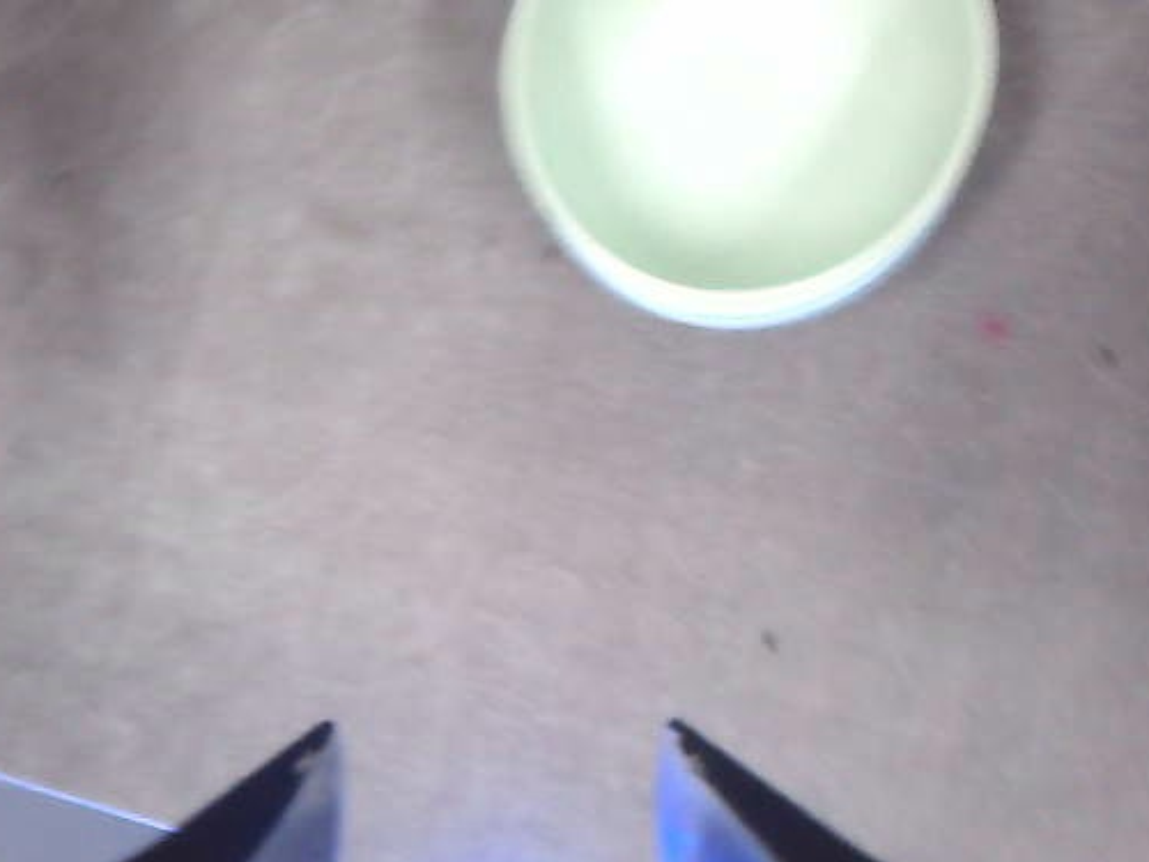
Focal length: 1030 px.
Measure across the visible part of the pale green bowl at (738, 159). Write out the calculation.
True span ≈ 12.8 cm
Opposite edges: (515, 163), (970, 163)
Apparent span = 970 - 515 = 455 px
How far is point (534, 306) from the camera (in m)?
0.394
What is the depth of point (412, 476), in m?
0.399
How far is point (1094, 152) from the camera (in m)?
0.356
